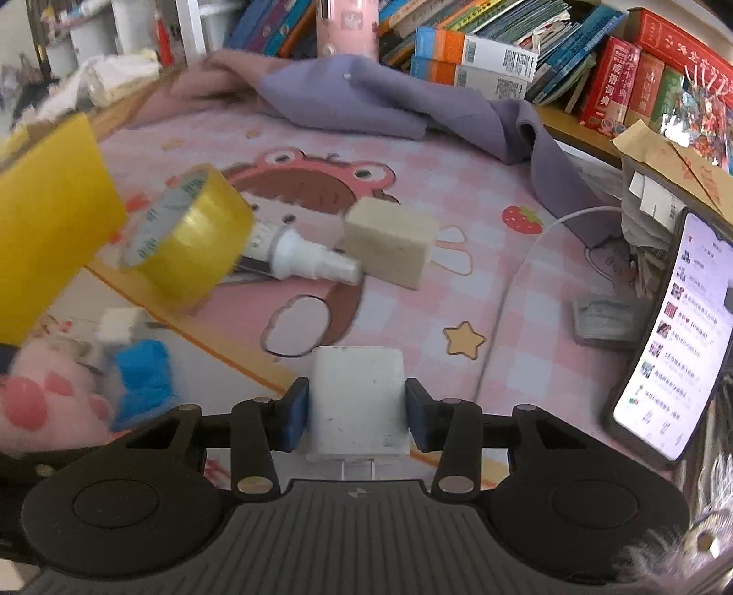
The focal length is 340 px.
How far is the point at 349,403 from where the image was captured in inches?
4.82

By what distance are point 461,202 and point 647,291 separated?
169 mm

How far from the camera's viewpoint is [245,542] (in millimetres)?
42

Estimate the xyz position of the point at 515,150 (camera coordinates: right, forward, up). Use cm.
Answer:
(16.4, 29.6, 15.8)

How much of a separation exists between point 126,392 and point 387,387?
153mm

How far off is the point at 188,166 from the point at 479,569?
1.267 ft

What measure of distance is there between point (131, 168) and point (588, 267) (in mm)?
485

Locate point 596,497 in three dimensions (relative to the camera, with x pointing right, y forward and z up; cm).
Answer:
(4.5, 4.4, -3.6)

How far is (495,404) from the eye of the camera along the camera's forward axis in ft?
0.54

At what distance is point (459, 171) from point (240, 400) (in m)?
0.27

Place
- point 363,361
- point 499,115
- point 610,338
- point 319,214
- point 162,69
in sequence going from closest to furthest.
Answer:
point 363,361, point 610,338, point 319,214, point 499,115, point 162,69

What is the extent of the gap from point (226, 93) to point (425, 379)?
47.7cm

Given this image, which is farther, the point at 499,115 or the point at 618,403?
the point at 499,115

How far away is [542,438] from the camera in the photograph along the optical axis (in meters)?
0.07

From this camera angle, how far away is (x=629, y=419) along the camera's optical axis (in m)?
0.14

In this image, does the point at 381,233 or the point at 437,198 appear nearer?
the point at 381,233

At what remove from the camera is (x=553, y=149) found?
0.853 ft

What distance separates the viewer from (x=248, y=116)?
15.12 inches

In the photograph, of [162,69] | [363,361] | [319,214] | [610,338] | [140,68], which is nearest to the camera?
[363,361]

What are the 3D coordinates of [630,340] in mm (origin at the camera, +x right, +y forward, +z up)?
(175, 165, -22)

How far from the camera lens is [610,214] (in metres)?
0.24

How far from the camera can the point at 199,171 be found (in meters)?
0.20

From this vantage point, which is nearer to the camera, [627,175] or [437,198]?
[627,175]
